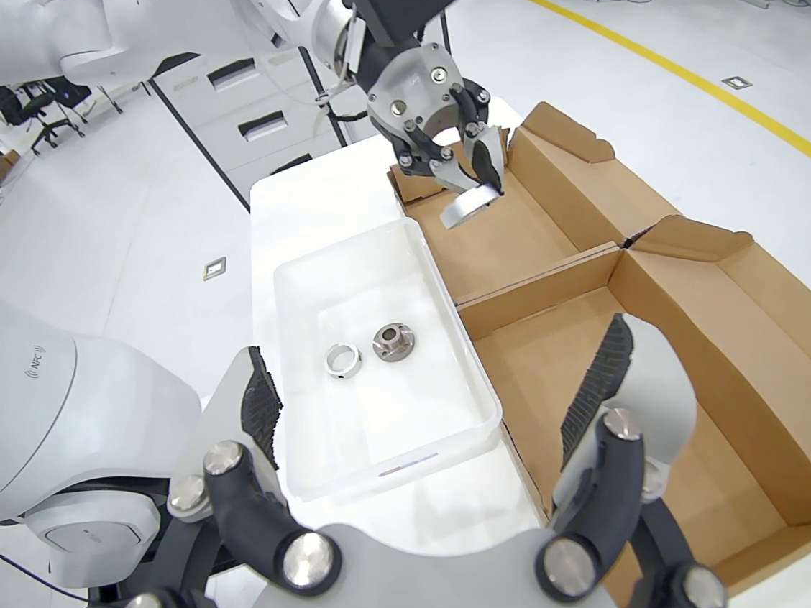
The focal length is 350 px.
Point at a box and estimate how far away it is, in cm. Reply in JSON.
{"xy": [807, 434], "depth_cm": 26.9}
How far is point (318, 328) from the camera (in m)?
0.504
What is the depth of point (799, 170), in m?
1.349
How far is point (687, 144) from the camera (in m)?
1.575
